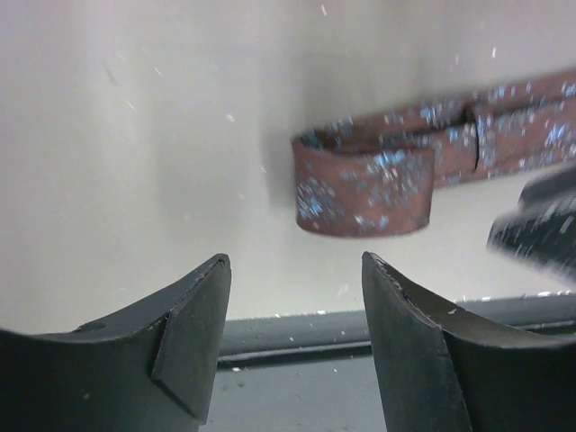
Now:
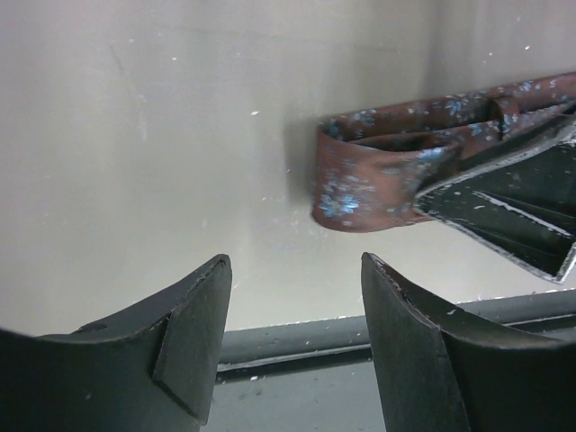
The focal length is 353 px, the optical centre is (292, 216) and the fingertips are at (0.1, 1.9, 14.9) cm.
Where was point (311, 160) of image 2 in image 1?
[290, 167]
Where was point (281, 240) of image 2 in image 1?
[262, 241]
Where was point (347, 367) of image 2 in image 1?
[329, 364]
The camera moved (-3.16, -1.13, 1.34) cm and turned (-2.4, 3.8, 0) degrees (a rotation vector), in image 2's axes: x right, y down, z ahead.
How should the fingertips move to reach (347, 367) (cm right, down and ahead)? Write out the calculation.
Same point in image 1: (329, 364)
Lens distortion: small
Without the rotation = (329, 364) rotated by (2.4, -3.8, 0) degrees = (305, 346)
Shift in x = 305 - 347 = -42 px
Pixels from centre = 305 - 292 = 13 px
Depth = (focal length * move right - pixels from centre * move ahead) / shift = (353 * (-3.16) - 13 * 1.34) / (-42) = (-1115.48 - 17.42) / (-42) = -1132.9 / (-42) = 27.0 cm
Right of the camera = (x - centre x) * depth / focal length = (347 - 292) * 27.0 / 353 = 4.2 cm
Down from the camera = (y - centre y) * depth / focal length = (367 - 216) * 27.0 / 353 = 11.5 cm
From the fingertips = (right, down, depth) - fingertips = (4.2, 11.5, 27.0) - (0.1, 1.9, 14.9) = (4.1, 9.6, 12.1) cm
Between the fingers? no
